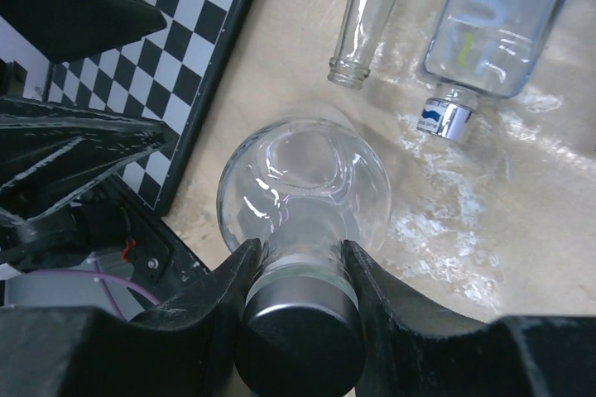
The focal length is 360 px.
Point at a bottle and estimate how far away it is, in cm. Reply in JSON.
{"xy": [492, 32], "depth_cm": 20.5}
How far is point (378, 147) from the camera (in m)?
0.32
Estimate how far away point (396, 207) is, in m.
0.32
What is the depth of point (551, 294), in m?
0.27
